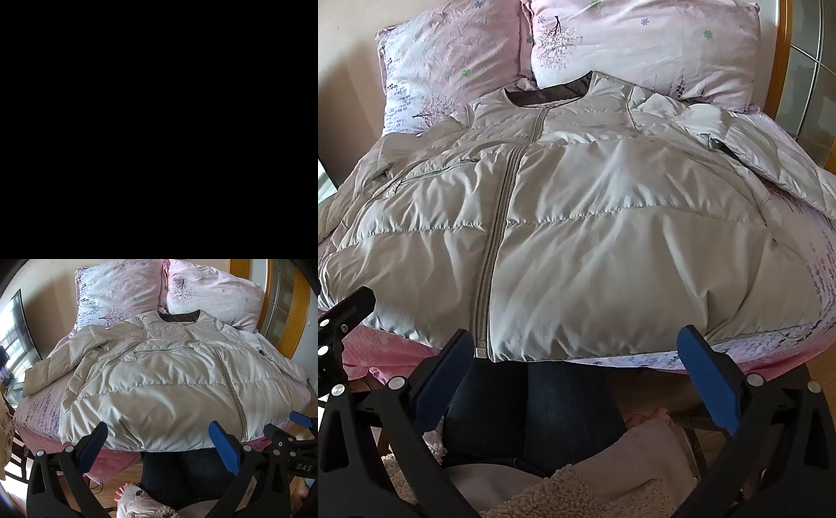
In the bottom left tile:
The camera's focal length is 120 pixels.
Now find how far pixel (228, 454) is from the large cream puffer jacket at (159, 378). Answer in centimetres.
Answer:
15.2
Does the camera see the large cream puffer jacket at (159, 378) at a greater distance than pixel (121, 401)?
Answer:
yes
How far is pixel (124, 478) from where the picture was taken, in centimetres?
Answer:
77.3
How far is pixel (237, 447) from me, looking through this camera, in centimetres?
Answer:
6.5
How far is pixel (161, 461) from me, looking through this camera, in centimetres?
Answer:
37.0
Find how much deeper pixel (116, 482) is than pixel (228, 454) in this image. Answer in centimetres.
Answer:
67.9
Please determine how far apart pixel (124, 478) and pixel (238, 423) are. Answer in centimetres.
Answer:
99.7
